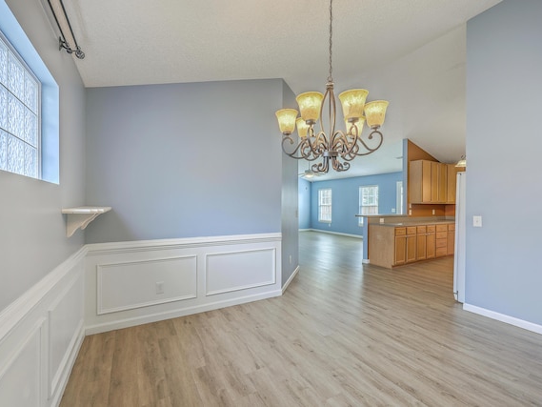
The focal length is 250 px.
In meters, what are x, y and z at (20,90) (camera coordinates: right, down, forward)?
(-1.38, -0.62, 1.38)

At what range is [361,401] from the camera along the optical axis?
5.06 feet

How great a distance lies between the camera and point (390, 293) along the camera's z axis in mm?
3450

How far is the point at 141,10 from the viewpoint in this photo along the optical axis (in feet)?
5.94

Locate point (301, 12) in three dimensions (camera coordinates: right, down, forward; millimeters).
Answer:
(248, -1558, 2062)

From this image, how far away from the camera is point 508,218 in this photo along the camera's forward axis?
2.47 meters

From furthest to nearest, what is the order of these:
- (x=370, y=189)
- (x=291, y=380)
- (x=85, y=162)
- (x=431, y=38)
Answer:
(x=370, y=189) → (x=431, y=38) → (x=85, y=162) → (x=291, y=380)

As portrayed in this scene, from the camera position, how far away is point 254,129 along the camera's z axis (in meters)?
3.12

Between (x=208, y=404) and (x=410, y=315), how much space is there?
222 cm

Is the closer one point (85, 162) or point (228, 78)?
point (85, 162)

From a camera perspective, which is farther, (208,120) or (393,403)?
(208,120)

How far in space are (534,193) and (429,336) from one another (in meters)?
1.62

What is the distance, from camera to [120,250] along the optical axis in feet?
8.17

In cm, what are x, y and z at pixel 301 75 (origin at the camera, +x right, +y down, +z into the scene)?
(39, -163, 322)

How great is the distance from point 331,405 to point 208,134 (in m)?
2.65

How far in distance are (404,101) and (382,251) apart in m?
2.78

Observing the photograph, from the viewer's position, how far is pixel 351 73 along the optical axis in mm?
3414

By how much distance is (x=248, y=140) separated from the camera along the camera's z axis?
10.1 ft

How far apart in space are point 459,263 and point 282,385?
8.54ft

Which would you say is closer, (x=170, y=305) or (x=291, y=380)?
(x=291, y=380)

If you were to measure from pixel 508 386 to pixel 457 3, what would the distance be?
122 inches

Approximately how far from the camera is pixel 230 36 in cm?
223

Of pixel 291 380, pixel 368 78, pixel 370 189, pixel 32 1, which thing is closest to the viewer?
pixel 32 1
